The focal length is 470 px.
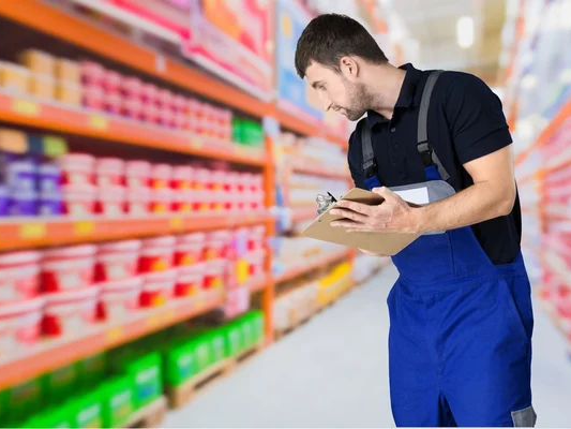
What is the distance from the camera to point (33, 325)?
6.21 feet

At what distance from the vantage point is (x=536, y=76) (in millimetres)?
5409

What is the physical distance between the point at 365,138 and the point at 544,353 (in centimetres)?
326

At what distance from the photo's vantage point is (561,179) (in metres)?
4.28

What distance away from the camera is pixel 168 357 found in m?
2.75

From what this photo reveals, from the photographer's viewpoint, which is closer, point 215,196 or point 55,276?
point 55,276

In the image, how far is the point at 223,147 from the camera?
126 inches

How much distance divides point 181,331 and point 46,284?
1398 mm

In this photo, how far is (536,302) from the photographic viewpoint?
5776 millimetres

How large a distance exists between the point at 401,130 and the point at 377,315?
358 cm

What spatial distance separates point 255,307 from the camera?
4.04m

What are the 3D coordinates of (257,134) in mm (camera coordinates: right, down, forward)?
(-221, -634, 3747)

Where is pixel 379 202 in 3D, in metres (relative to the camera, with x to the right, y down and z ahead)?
(0.22, -0.03, 1.10)

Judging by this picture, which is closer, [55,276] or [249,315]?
[55,276]

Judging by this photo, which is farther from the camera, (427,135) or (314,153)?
(314,153)

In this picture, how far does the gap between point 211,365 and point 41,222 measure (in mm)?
1582

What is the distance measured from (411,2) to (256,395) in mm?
8490

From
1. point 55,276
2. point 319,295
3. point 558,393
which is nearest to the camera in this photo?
point 55,276

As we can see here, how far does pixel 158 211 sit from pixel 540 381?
2.70 m

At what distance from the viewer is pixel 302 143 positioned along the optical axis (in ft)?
15.6

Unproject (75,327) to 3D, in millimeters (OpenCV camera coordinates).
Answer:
(-924, 498, 2081)

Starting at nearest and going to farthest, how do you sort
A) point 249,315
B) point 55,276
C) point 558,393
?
point 55,276 < point 558,393 < point 249,315

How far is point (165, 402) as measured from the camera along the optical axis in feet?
8.64
